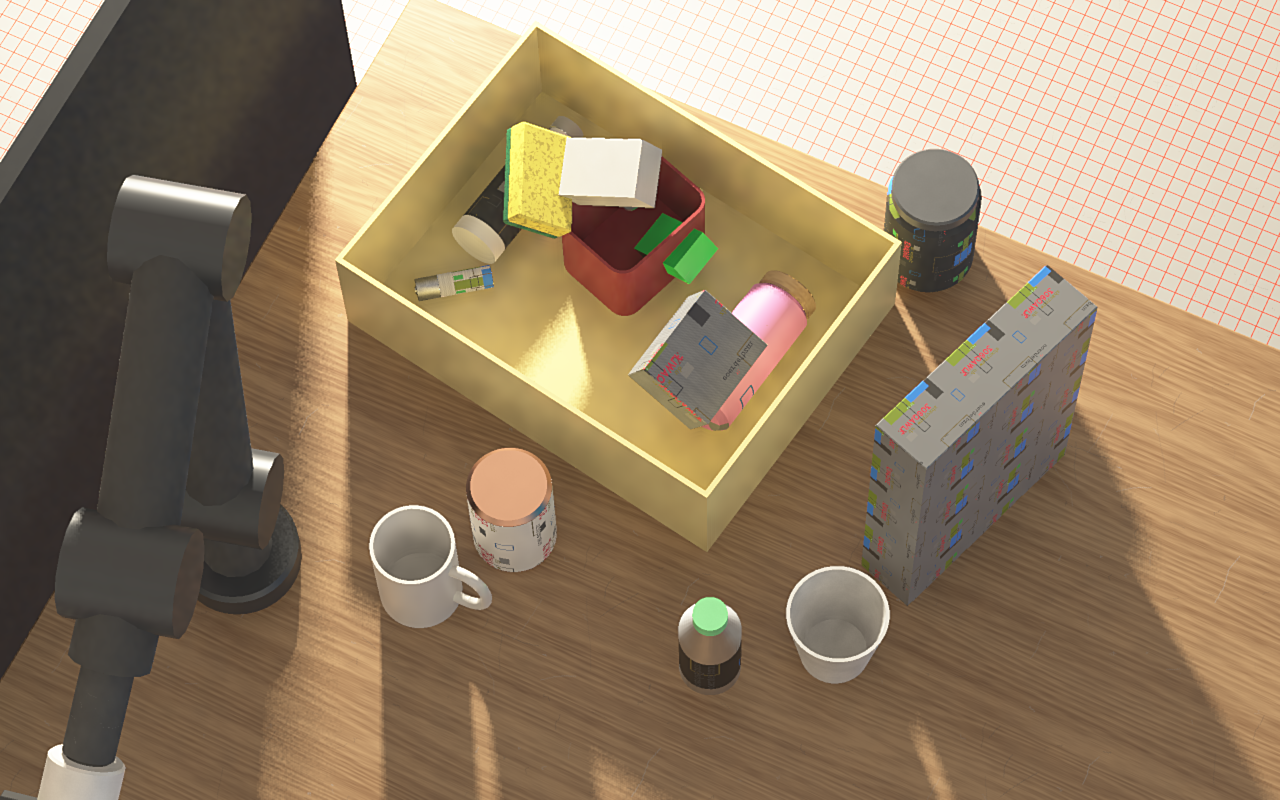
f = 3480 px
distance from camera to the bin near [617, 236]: 3.2 metres
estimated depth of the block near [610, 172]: 3.1 metres
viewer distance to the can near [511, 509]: 3.0 metres
